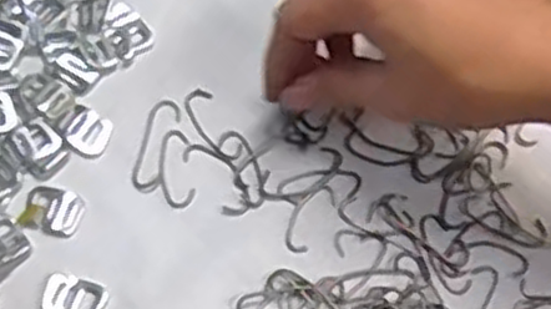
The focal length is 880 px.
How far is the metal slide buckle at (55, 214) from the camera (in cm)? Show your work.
Opposite edges: (25, 202), (80, 221)
True span ≈ 2.4 cm
Span in pixels = sqrt((80 - 25)^2 + (221 - 202)^2) = 58 px
Depth = focal length * true span / span in pixels = 880 * 2.4 / 58 = 36.4 cm
